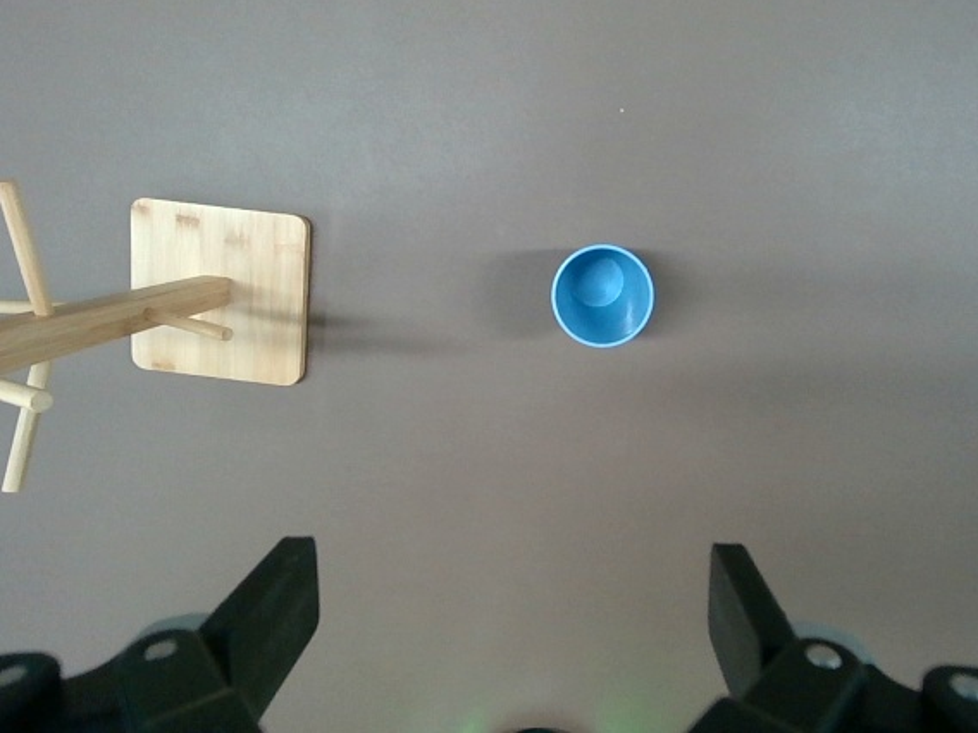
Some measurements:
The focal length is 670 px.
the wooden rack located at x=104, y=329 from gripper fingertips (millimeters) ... 399
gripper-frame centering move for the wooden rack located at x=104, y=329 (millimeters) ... left: 288, then up: 37
